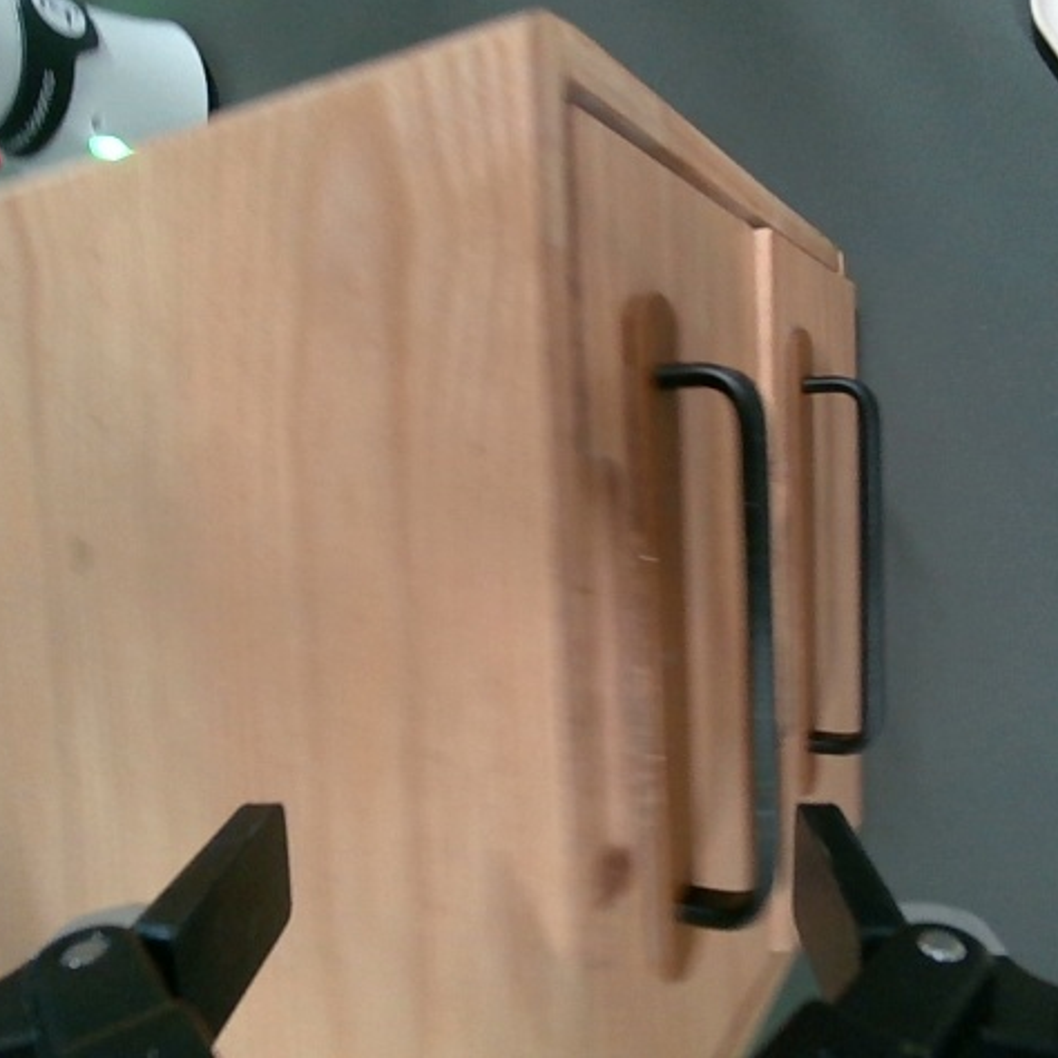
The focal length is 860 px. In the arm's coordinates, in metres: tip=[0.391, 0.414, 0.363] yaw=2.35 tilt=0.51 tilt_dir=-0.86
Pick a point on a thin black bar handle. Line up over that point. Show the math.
Thin black bar handle: pixel (706, 907)
Where the gripper would land: (758, 658)
Gap right in the image ≈ -0.009 m
Gap up in the image ≈ -0.071 m
Image right, in the arm's axes = (cos(yaw), sin(yaw)) = (cos(2.35), sin(2.35)) = (-0.703, 0.711)
Image up, in the arm's axes = (-sin(yaw), cos(yaw)) = (-0.711, -0.703)
Move = gap right * image right + gap up * image up = -0.009 * (-0.703, 0.711) + (-0.071) * (-0.711, -0.703) = (0.057, 0.044) m
New position = tip + move = (0.391, 0.414) + (0.057, 0.044) = (0.448, 0.458) m
Length of the move = sqrt(0.057^2 + 0.044^2) = 0.072 m
Lined up already (within 0.02 m)? 0.072 >= 0.02, so no
